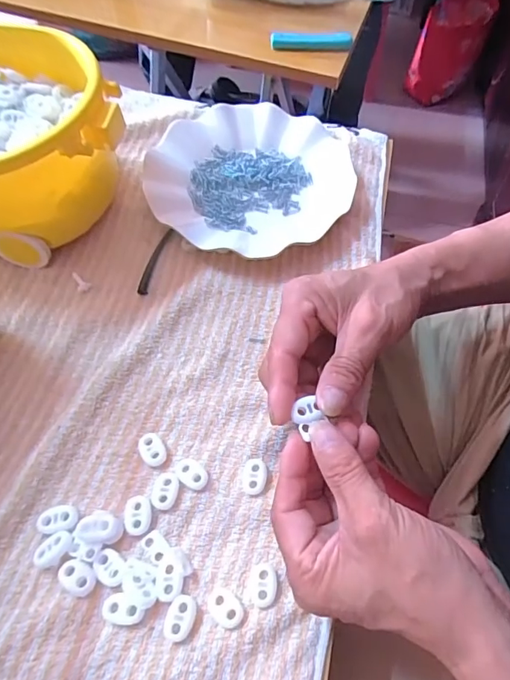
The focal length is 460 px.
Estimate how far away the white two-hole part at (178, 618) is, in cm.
25.7
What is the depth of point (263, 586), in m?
0.265
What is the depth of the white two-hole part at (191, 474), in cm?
29.6
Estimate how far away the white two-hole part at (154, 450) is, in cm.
30.1
